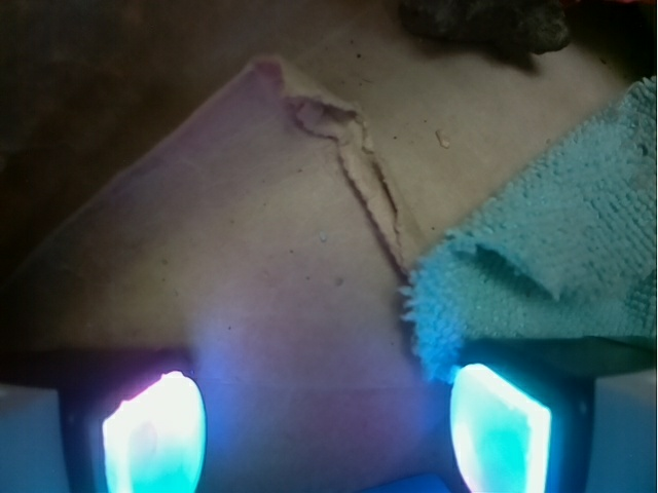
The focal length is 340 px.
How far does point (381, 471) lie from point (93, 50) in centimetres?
12.2

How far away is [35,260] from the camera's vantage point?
0.299 feet

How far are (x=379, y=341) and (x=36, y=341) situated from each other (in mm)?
95

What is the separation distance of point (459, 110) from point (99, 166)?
100 mm

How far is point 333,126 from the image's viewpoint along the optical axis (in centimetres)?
9.0

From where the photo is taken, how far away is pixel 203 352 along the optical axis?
8.8 centimetres

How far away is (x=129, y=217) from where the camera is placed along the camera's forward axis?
0.091 metres

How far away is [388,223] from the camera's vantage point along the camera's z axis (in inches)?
3.50

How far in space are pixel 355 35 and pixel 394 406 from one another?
10.4cm

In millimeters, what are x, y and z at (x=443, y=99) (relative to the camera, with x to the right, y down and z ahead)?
(37, -43, 95)

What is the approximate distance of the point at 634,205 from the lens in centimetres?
7.5

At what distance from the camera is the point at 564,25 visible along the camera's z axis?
81mm

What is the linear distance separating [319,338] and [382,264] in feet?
0.083

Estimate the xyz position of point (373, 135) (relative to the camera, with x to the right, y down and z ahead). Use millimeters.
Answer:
(17, -32, 94)

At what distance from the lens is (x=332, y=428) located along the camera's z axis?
3.34 inches

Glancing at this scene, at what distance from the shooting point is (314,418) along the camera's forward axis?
85 mm

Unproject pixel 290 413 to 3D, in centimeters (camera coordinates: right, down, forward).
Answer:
(-0.6, 4.2, 8.6)
